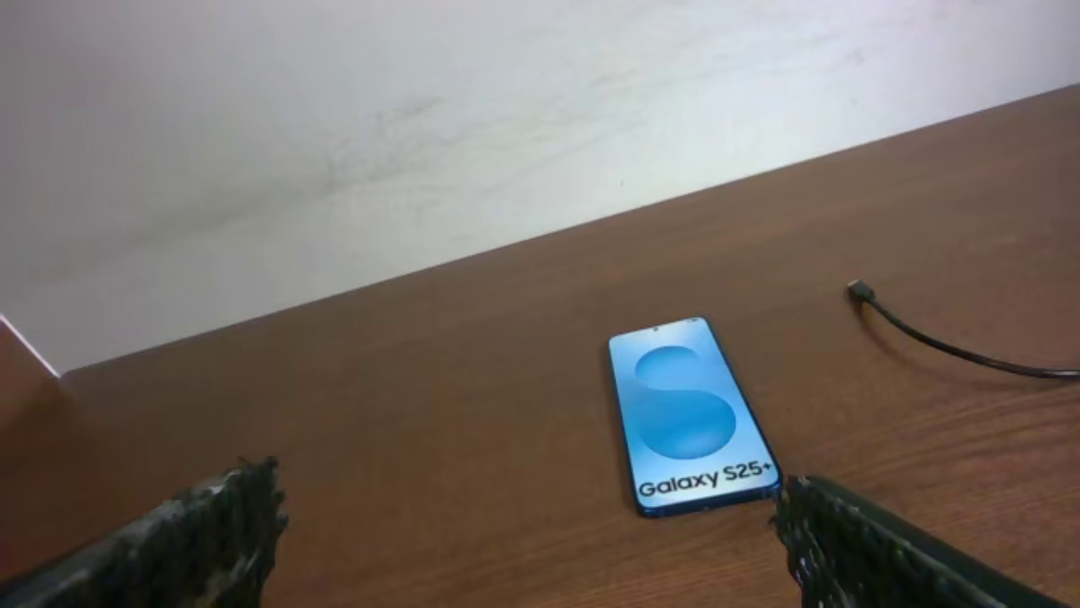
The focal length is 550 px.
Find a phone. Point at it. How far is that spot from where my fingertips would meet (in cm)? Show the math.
Where the fingertips would meet: at (535, 499), depth ~ 9.5 cm
Phone: at (702, 463), depth ~ 29.1 cm
Ahead = object depth - fingertip depth = 29.1 - 9.5 = 19.6 cm
Right of the fingertips ~ 8.7 cm
Down from the fingertips ~ 5.0 cm
Total distance = sqrt(ahead**2 + right**2 + down**2) = sqrt(19.6**2 + 8.7**2 + 5.0**2) = 22.0 cm
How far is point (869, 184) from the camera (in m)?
0.524
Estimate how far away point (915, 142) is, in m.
0.577
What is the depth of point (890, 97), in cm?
58.9
